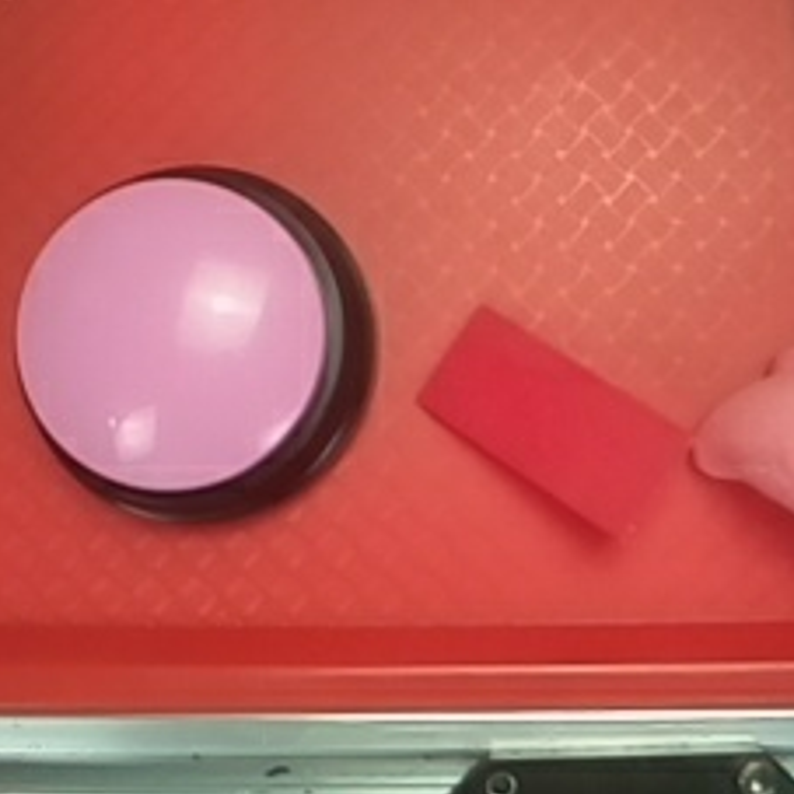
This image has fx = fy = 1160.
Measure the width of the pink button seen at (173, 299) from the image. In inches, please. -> Just about 2.7 inches.
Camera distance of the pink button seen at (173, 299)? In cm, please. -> Approximately 25.3 centimeters.
